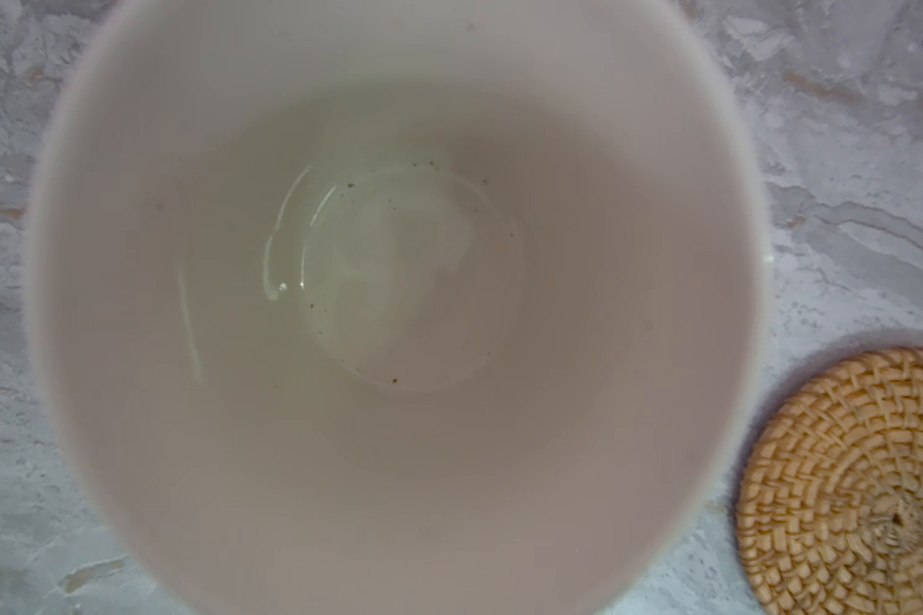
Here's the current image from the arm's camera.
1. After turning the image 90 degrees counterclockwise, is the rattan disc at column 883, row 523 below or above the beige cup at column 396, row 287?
Above.
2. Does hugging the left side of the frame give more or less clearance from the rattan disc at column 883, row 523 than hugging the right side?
More.
